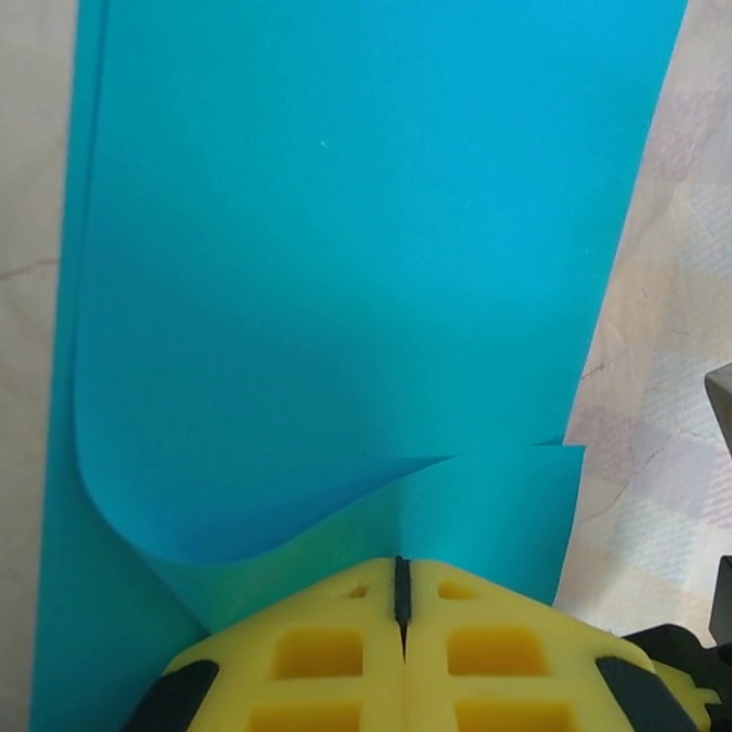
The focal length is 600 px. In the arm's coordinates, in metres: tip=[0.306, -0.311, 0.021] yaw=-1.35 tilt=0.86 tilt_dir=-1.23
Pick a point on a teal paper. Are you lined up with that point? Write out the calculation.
Teal paper: at (343, 209)
Where the gripper would land if lowered straight down: (388, 585)
Gap right in the image: about -0.008 m
Gap up in the image: about 0.058 m
Image right, in the arm's axes = (cos(yaw), sin(yaw)) = (cos(-1.35), sin(-1.35)) = (0.219, -0.976)
Image up, in the arm's axes = (-sin(yaw), cos(yaw)) = (0.976, 0.219)
Move = gap right * image right + gap up * image up = -0.008 * (0.219, -0.976) + 0.058 * (0.976, 0.219) = (0.055, 0.021) m
Target = tip + move = (0.306, -0.311) + (0.055, 0.021) = (0.361, -0.290) m
Length of the move = sqrt(0.055^2 + 0.021^2) = 0.059 m
Lined up (within 0.02 m)? 0.059 >= 0.02, so no
